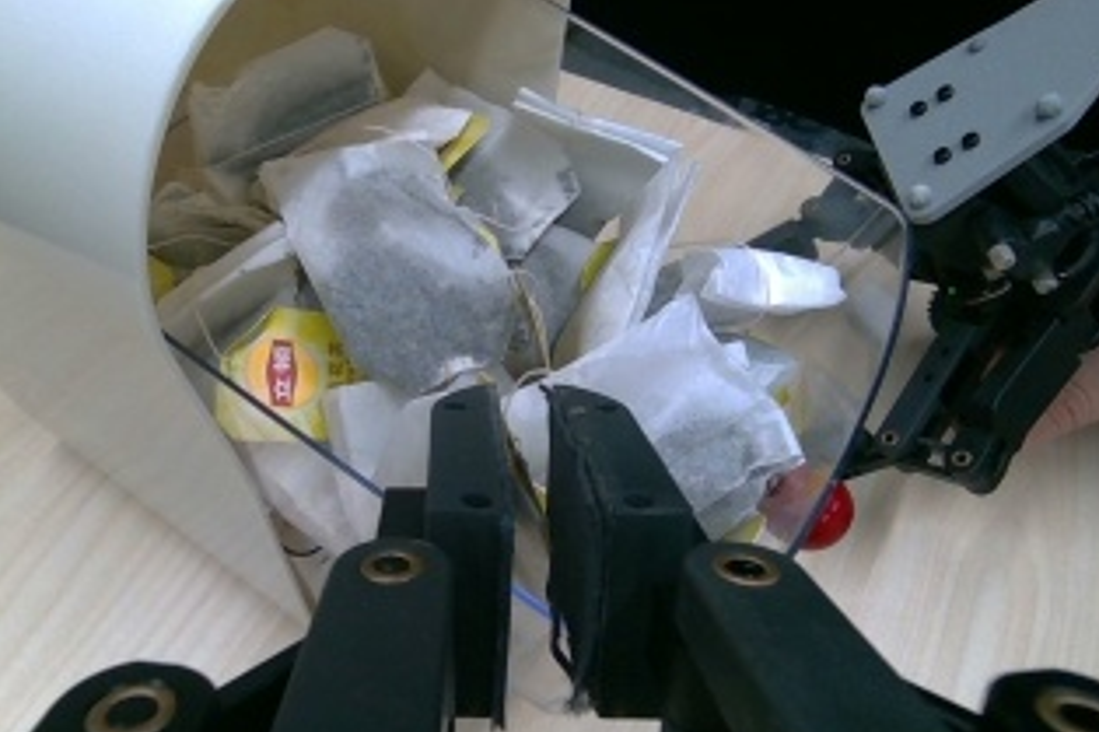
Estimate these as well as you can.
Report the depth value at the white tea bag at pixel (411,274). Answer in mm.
The depth is 157 mm.
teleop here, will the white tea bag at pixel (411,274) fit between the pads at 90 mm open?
yes
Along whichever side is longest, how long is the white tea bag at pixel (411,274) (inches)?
I'd say 2.2 in.
